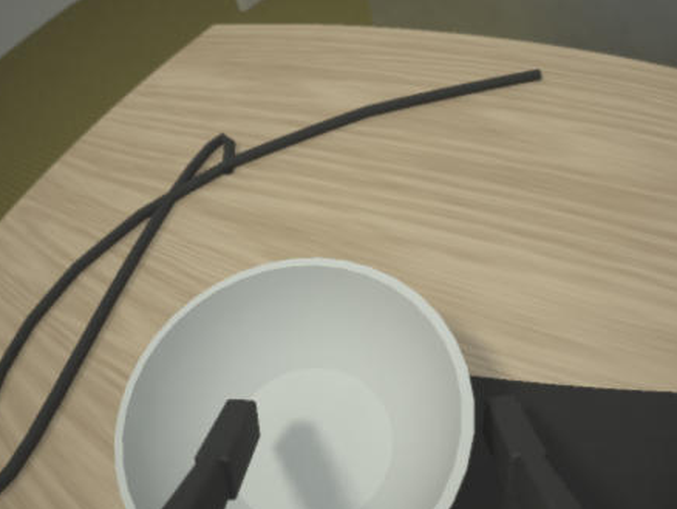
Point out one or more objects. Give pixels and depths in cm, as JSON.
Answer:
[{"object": "bowl", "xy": [325, 420], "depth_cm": 15.6}]

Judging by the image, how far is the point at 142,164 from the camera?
0.948ft

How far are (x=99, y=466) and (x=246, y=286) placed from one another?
95 mm

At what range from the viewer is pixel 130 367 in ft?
0.640

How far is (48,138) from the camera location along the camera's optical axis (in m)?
1.903

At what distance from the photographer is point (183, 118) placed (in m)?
0.312

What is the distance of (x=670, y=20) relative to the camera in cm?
42.3

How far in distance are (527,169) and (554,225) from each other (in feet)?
0.114

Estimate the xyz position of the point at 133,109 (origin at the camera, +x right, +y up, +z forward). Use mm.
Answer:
(-154, 106, 343)

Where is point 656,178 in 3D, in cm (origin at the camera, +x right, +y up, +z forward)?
(13.9, 3.2, 18.8)

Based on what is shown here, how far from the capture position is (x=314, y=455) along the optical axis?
149 millimetres

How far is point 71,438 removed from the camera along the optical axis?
17.9cm

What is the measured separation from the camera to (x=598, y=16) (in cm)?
47.1

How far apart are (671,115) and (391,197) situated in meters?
0.153
